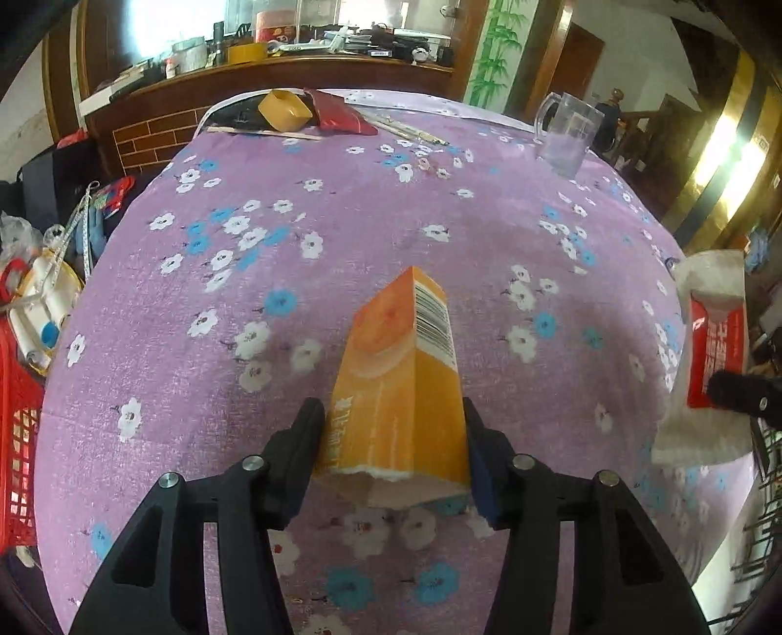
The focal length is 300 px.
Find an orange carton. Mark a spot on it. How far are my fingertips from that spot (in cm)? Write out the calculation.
Where the fingertips would meet: at (388, 404), depth ≈ 13.1 cm
Orange carton: at (399, 386), depth ≈ 9.8 cm
Ahead = object depth - fingertip depth = 9.8 - 13.1 = -3.3 cm
Right of the fingertips ≈ 0.4 cm
Down from the fingertips ≈ -1.5 cm
Total distance = sqrt(ahead^2 + right^2 + down^2) = sqrt((-3.3)^2 + 0.4^2 + (-1.5)^2) = 3.6 cm
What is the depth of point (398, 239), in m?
0.23
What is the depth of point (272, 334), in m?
0.17
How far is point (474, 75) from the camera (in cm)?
68.8
